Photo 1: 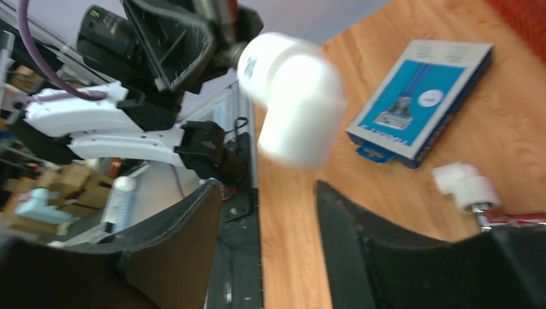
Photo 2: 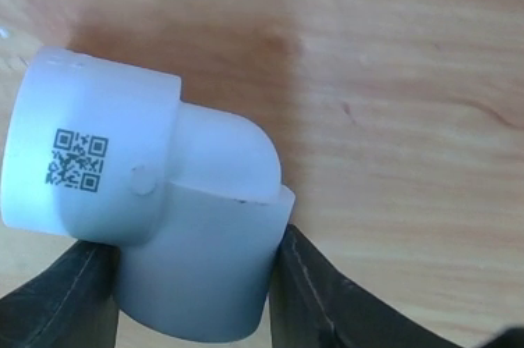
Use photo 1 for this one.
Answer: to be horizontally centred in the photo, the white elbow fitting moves left.
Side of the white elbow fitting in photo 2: left.
